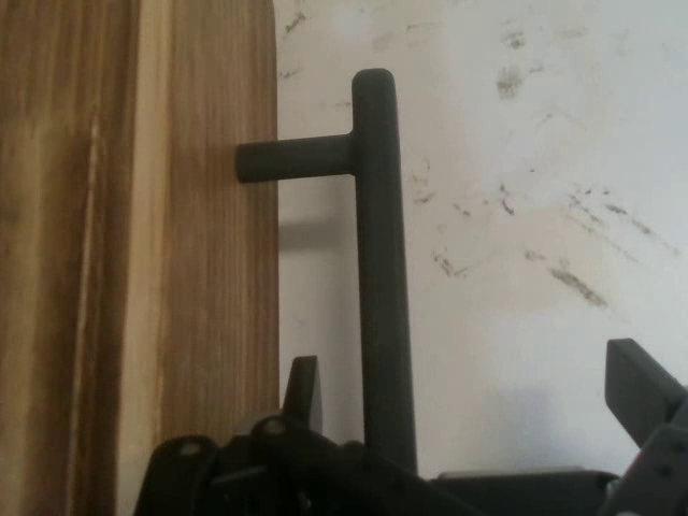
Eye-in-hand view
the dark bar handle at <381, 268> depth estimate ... 211 mm
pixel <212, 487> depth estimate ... 113 mm
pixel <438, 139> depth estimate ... 286 mm
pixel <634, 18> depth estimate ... 282 mm
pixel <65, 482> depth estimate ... 137 mm
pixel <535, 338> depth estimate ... 258 mm
